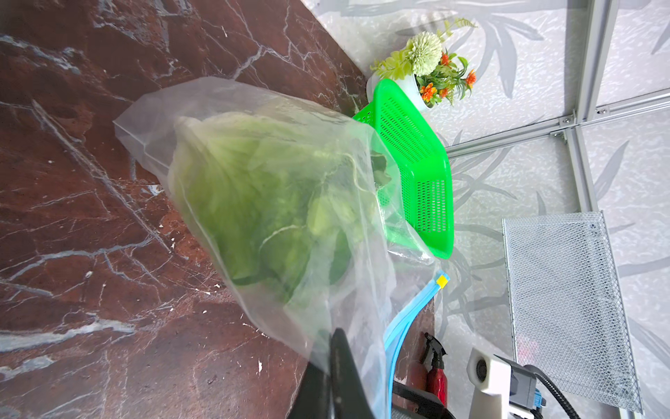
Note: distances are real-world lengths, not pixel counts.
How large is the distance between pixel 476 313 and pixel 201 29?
0.854 meters

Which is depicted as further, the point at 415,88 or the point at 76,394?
the point at 415,88

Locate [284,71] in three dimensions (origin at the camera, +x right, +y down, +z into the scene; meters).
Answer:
(-0.075, -0.196, 0.358)

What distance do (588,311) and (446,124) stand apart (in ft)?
1.813

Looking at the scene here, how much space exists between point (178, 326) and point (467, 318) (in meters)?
0.750

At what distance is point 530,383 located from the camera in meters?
0.226

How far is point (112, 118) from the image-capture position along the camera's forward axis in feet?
0.671

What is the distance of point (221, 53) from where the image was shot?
0.936ft

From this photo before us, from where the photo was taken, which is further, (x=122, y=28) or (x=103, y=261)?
(x=122, y=28)

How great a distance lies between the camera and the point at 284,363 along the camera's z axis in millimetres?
308

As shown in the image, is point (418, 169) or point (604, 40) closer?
point (604, 40)

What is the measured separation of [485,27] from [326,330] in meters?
0.605

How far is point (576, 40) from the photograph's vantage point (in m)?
0.463

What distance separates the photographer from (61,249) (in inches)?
6.90

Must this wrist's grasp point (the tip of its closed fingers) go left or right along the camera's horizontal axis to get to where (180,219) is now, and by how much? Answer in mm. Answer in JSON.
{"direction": "left", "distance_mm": 154}

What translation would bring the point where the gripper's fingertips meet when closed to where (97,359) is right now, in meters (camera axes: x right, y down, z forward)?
(-0.185, 0.060, 0.088)

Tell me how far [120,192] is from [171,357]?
0.484 ft

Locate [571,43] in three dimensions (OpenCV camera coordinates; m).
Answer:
(0.476, -0.310, 0.470)

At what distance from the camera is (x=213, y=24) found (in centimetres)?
28.1

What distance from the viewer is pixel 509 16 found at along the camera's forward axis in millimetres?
436

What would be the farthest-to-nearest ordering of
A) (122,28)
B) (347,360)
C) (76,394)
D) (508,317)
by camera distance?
(508,317)
(122,28)
(76,394)
(347,360)

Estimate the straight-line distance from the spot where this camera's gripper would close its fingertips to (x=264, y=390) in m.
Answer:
0.257

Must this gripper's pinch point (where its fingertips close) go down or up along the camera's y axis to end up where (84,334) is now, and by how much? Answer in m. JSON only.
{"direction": "down", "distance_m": 0.040}

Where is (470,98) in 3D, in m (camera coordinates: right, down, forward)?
(0.366, -0.274, 0.627)

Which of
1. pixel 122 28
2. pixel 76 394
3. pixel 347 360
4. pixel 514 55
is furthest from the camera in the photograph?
pixel 514 55

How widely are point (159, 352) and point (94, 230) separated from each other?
0.114 metres

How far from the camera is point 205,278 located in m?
0.248
